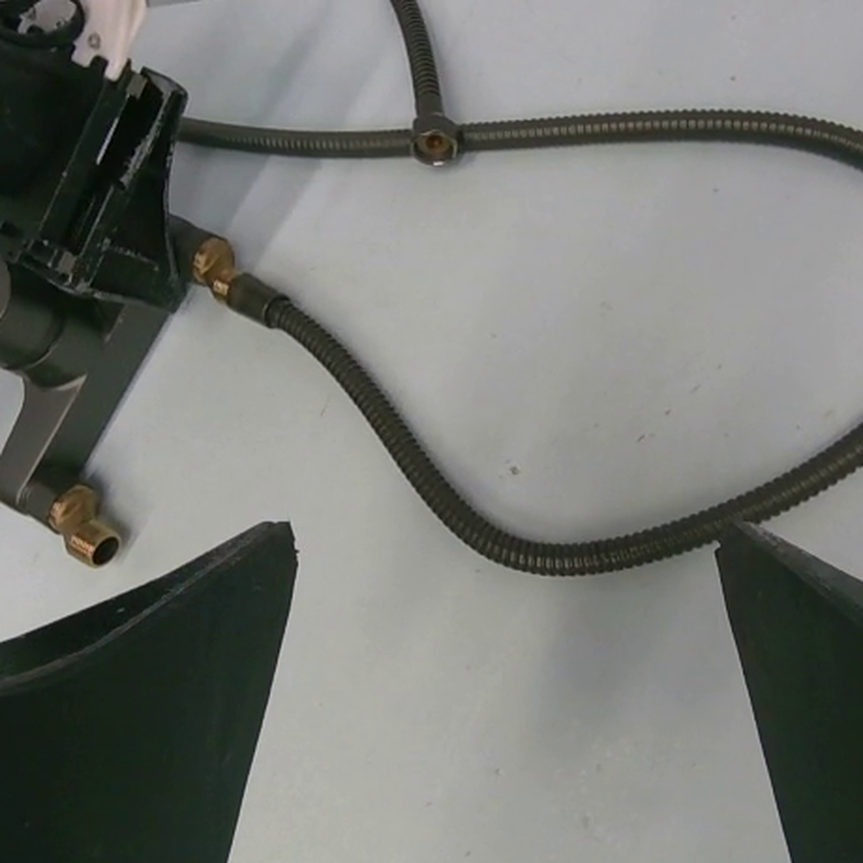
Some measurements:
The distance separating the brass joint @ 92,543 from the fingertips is 0.291 m.
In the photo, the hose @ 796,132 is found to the right of the gripper.
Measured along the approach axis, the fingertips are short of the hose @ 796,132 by 0.238 m.
